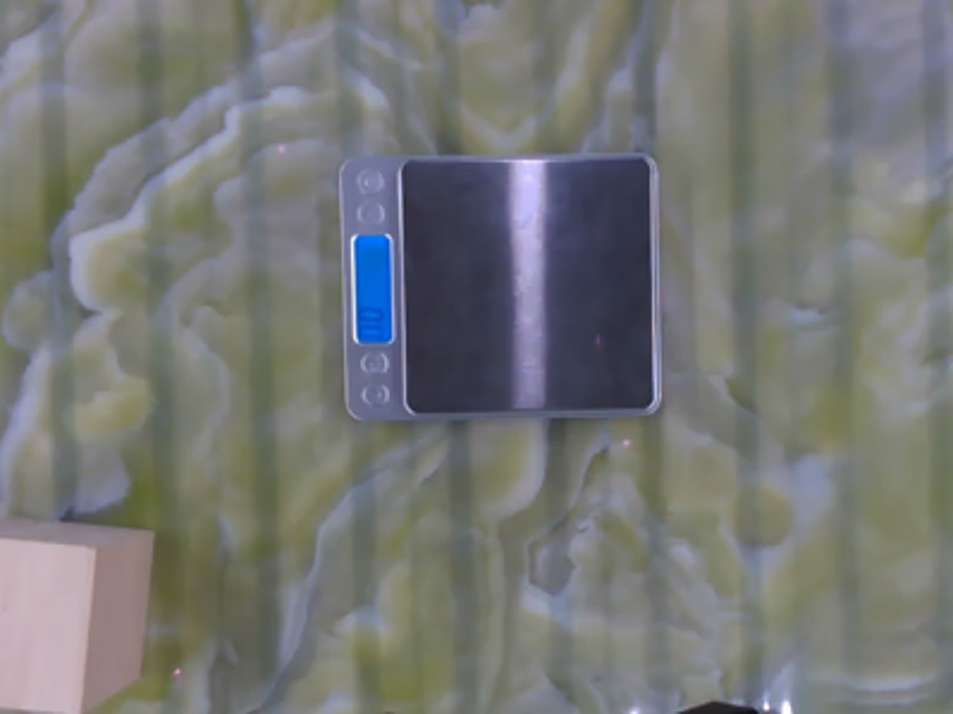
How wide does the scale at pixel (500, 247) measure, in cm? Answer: I'd put it at 12.5 cm.
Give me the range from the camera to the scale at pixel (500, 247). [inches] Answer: It's 16.9 in away.
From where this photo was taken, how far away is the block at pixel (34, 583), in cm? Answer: The depth is 38.5 cm.
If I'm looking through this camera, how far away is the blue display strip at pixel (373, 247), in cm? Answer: Around 43.3 cm.
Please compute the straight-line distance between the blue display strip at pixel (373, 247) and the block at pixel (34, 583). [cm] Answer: That's roughly 17.7 cm.
